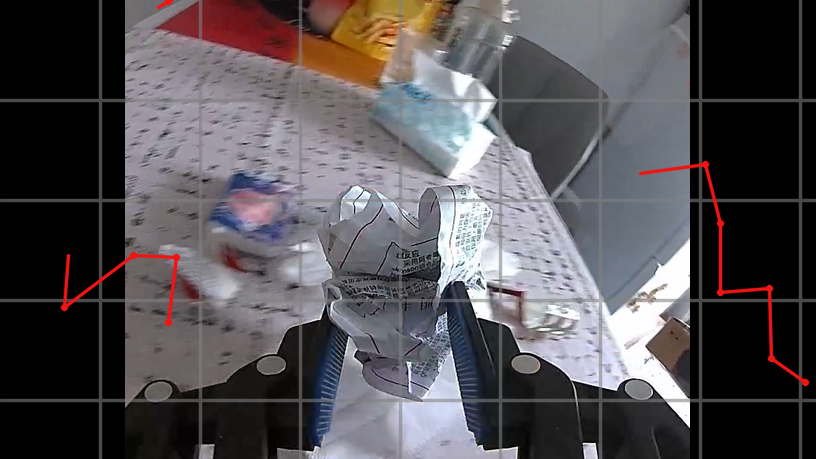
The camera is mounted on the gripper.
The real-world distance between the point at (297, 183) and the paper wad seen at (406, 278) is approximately 25.6 cm.
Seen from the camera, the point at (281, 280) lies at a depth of 25.9 cm.
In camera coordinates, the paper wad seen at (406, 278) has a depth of 10.9 cm.
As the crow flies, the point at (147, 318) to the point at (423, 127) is 37.1 cm.
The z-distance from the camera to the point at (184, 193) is 26.6 cm.
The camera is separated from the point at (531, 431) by 6.0 cm.
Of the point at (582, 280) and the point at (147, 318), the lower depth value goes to the point at (147, 318).
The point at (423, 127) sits 45.9 cm from the camera.
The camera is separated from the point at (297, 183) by 33.8 cm.
